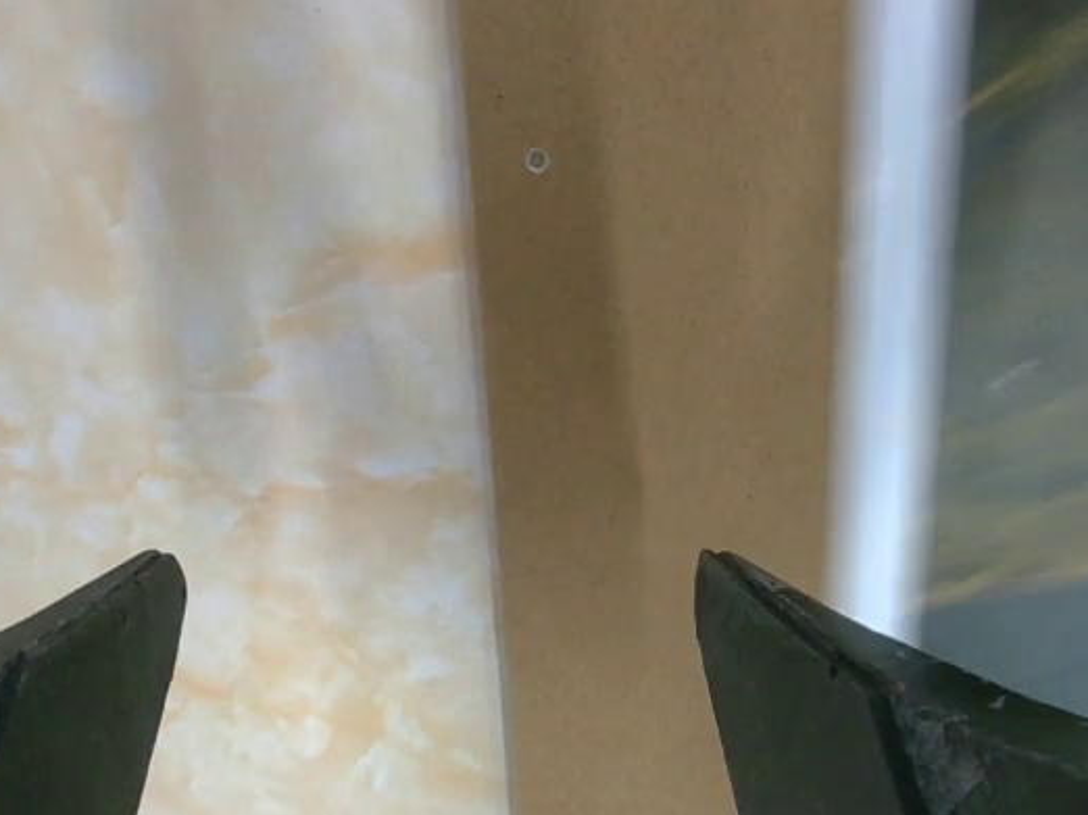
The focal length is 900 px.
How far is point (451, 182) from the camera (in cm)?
16.6
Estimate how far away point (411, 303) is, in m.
0.176
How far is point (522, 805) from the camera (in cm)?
21.1
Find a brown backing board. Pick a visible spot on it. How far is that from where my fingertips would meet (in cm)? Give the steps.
Where the fingertips would meet: pixel (436, 565), depth ≈ 14.9 cm
Brown backing board: pixel (651, 53), depth ≈ 15.0 cm
Ahead = object depth - fingertip depth = 15.0 - 14.9 = 0.1 cm
Right of the fingertips ≈ 3.6 cm
Down from the fingertips ≈ -8.6 cm
Distance = √(ahead² + right² + down²) = √(0.1² + 3.6² + (-8.6)²) = 9.3 cm
